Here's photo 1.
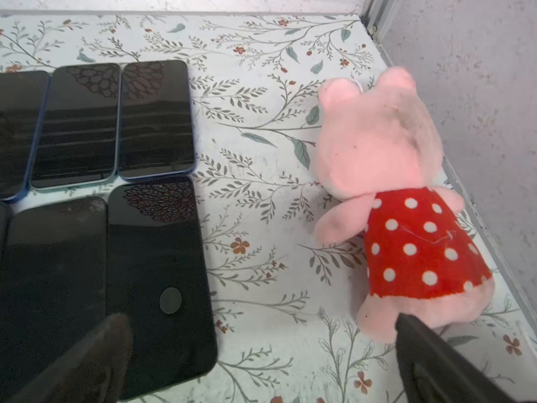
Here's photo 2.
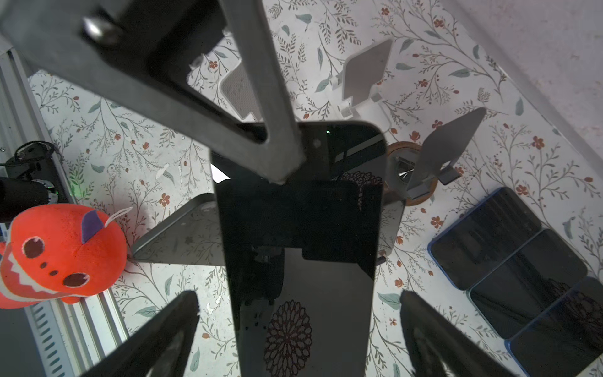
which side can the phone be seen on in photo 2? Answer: right
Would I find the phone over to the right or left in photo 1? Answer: left
